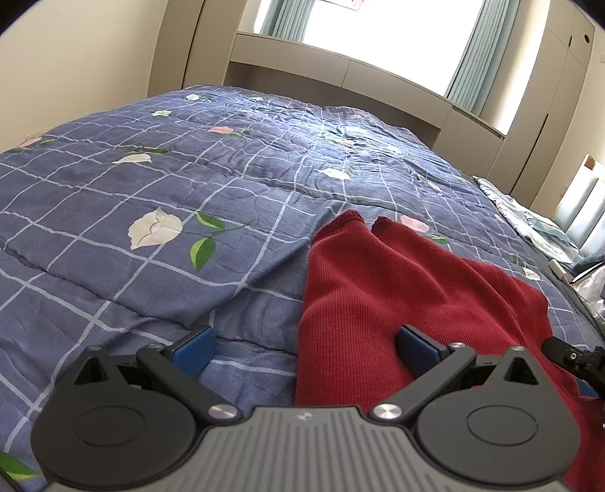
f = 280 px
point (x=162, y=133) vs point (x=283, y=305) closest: Point (x=283, y=305)
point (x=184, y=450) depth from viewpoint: 4.3 cm
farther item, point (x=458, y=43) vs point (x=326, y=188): Point (x=458, y=43)
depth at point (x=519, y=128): 132.1 cm
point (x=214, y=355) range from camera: 13.7 cm
